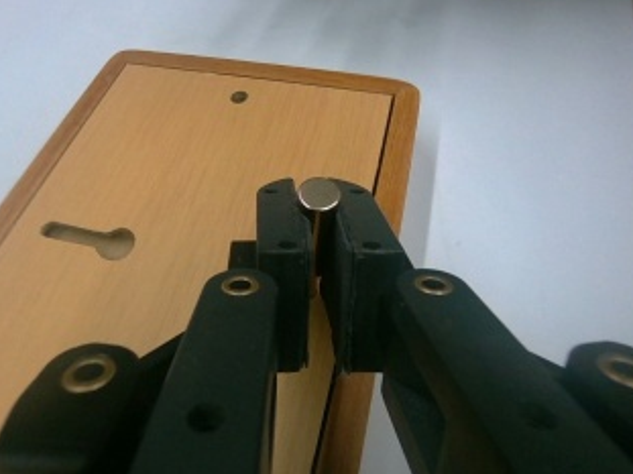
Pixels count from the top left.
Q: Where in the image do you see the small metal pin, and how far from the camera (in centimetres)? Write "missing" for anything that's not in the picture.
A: column 318, row 194, 10 centimetres
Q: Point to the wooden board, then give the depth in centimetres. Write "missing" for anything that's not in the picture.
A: column 155, row 198, 13 centimetres
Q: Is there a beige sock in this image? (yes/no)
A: no
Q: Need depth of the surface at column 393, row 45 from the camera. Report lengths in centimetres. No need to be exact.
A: 21 centimetres
